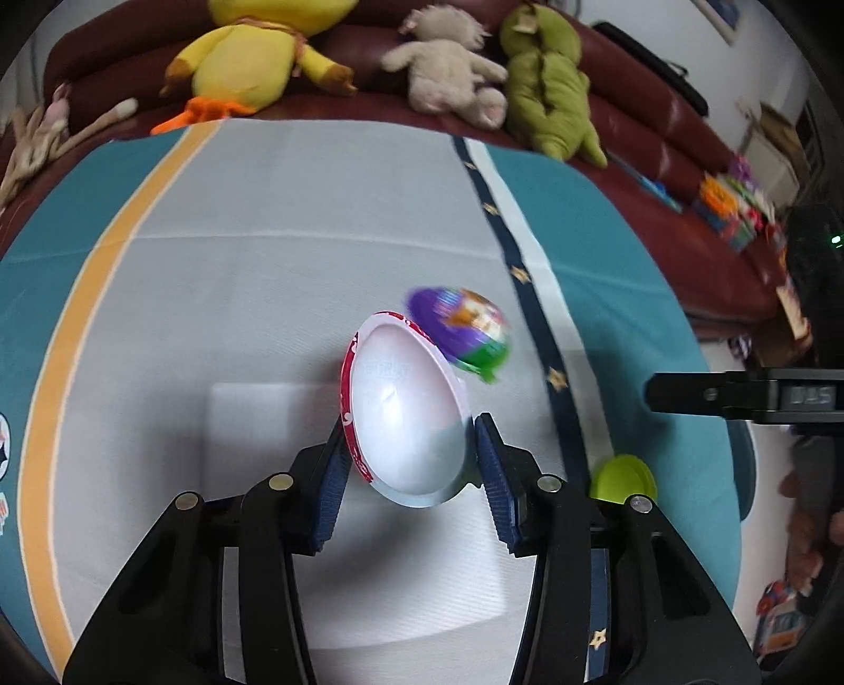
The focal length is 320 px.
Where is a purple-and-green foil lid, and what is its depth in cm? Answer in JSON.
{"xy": [464, 327], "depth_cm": 17.8}
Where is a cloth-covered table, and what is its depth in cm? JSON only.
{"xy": [264, 237], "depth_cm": 20.7}
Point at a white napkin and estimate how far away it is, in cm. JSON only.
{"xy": [264, 422], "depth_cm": 14.4}
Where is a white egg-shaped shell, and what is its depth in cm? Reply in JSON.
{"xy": [404, 417], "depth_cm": 10.8}
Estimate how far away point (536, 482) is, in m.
0.072
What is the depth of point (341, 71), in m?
0.461
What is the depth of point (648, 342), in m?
0.242
